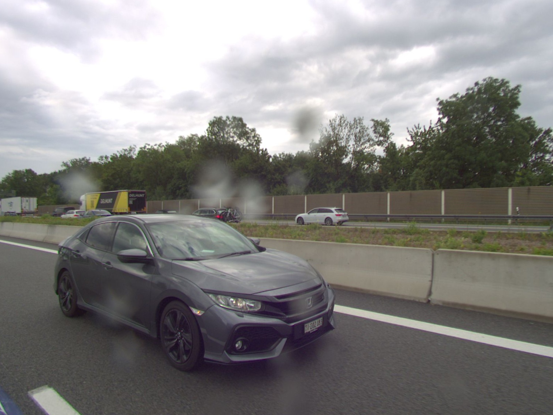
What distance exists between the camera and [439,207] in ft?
104

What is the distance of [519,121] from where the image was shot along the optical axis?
117 feet

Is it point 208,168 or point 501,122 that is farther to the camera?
point 208,168

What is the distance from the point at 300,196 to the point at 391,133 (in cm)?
1215

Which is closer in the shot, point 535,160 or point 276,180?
point 535,160

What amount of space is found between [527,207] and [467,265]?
90.2 ft

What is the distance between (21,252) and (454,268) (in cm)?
1450

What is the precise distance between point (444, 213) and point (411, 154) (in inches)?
705

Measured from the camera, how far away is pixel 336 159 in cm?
4229

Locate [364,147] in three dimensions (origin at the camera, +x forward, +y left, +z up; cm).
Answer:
(4610, -1105, 741)

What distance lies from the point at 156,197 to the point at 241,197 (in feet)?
69.1

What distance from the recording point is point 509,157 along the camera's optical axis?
3227cm

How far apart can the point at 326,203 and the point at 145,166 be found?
41528 millimetres

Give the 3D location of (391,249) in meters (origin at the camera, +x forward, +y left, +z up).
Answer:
(6.16, -1.94, -0.68)

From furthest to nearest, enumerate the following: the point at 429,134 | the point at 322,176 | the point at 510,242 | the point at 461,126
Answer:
the point at 322,176 > the point at 429,134 > the point at 461,126 > the point at 510,242

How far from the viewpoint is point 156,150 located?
218 feet

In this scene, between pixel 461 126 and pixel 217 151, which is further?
pixel 217 151

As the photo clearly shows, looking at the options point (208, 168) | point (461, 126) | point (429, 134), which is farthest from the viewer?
point (208, 168)

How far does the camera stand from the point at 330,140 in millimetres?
48702

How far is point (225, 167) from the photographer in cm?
5892

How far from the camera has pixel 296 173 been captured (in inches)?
2111

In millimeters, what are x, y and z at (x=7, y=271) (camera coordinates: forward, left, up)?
(9296, 6793, -1558)

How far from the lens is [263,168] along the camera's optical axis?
51832 mm
